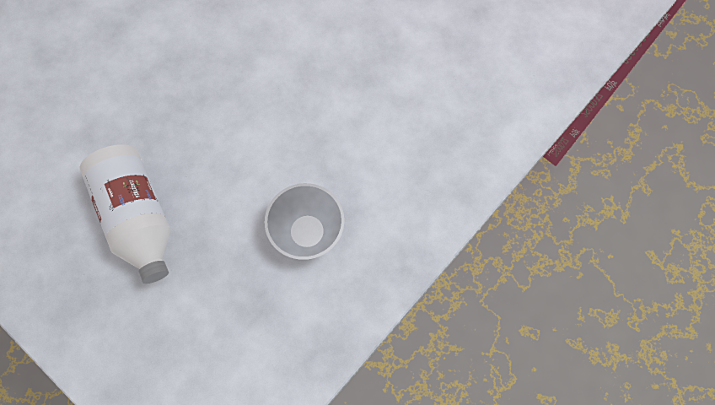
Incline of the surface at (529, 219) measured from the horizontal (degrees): 0
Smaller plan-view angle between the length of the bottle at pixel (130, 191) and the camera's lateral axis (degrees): 64
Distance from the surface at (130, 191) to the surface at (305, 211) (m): 0.200
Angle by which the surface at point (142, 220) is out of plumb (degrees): 63
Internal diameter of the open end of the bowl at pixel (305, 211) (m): 0.084
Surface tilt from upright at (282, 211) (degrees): 28
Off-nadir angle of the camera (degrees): 19
